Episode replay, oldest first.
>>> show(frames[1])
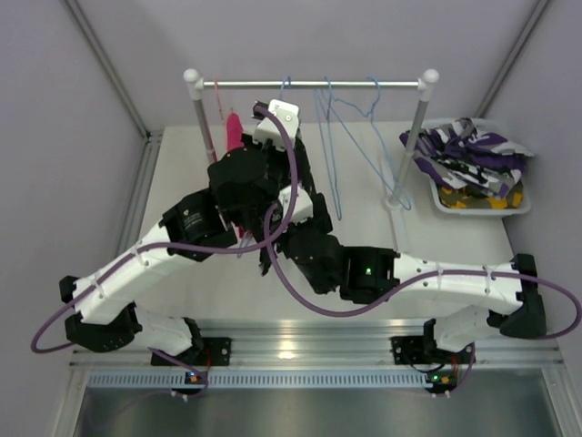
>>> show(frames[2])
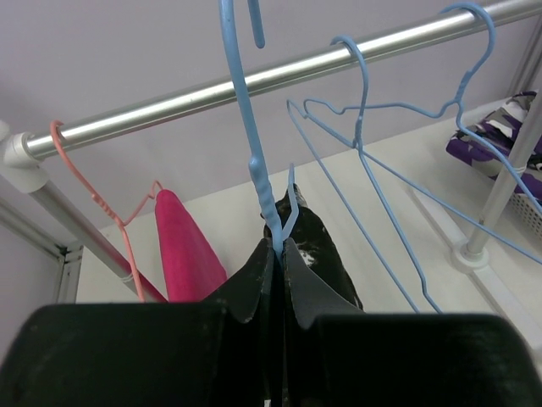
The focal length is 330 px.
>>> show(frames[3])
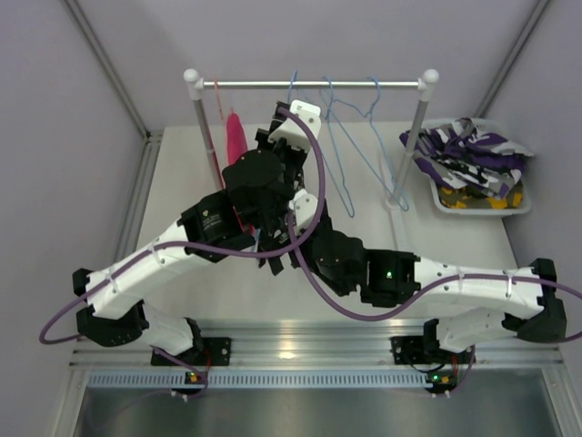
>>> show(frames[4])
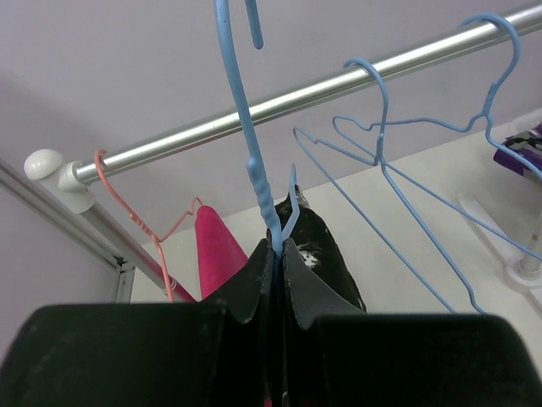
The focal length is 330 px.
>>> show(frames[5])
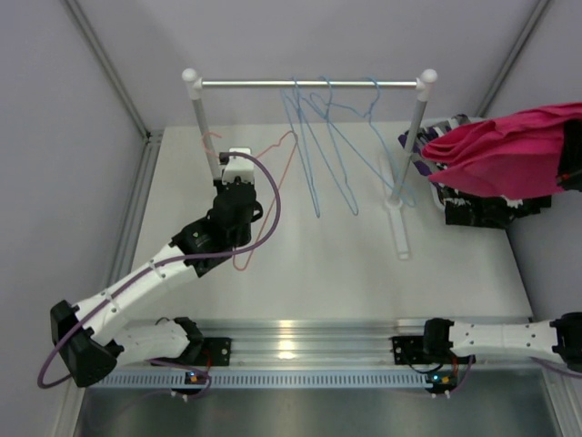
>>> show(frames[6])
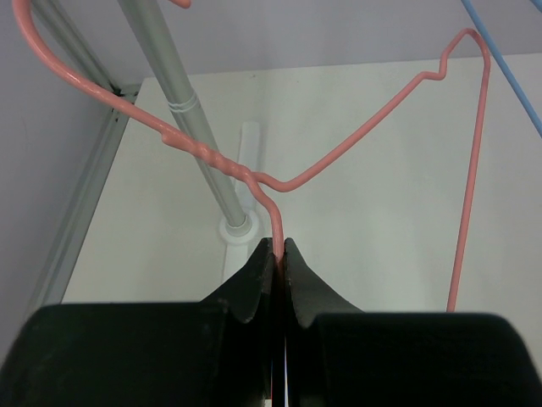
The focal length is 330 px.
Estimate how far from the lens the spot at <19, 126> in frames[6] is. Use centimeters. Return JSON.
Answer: {"value_cm": 49.4}
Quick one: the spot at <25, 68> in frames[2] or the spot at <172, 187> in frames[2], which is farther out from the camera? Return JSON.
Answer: {"value": "spot at <172, 187> in frames[2]"}
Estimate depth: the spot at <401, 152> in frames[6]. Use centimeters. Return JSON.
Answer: {"value_cm": 49.5}
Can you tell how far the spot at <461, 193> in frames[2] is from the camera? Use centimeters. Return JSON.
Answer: {"value_cm": 69.0}
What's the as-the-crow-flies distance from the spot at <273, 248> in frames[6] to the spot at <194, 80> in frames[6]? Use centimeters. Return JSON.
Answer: {"value_cm": 59.4}
